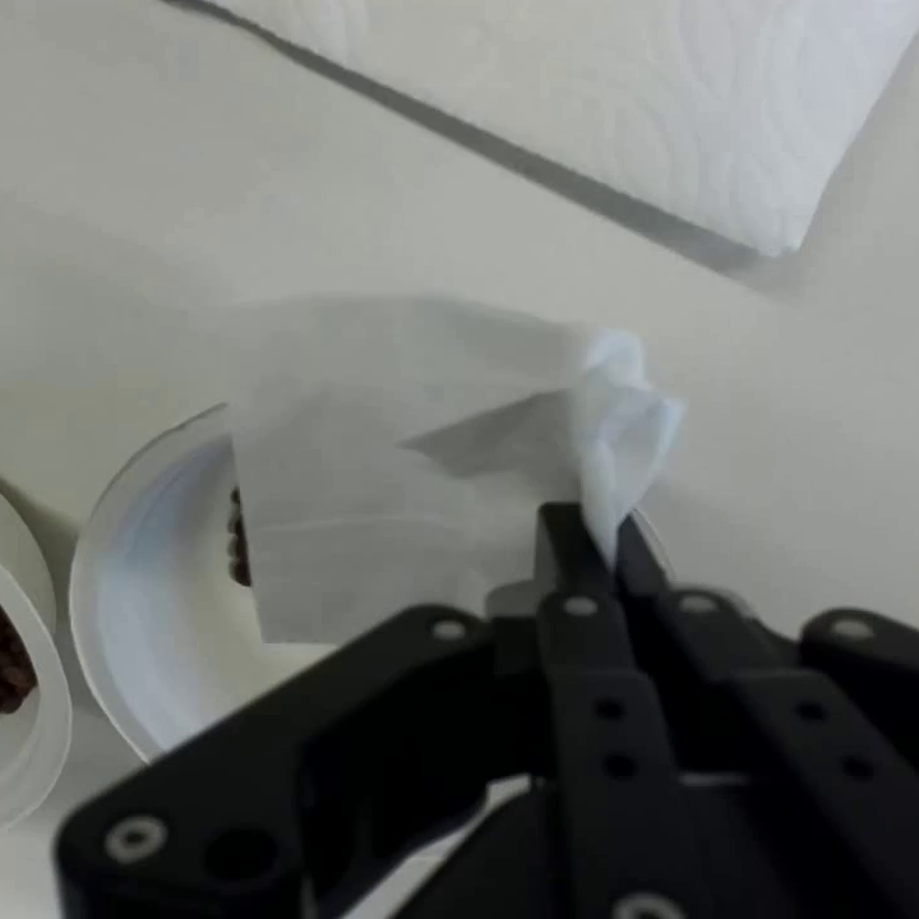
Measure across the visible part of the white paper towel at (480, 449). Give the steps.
Real size ≈ 8.4 cm
Edges: (239, 482), (676, 424)
Size in pixels = √((676 - 239)² + (482 - 424)²) = 441 px
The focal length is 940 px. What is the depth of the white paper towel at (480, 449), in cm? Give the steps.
Distance = focal length · real size / size in pixels = 940 · 8.4 / 441 = 17.9 cm
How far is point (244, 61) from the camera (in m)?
0.221
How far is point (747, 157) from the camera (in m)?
0.205
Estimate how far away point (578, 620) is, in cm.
12.4
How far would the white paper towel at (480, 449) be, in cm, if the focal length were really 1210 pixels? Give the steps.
Distance = focal length · real size / size in pixels = 1210 · 8.4 / 441 = 23.0 cm
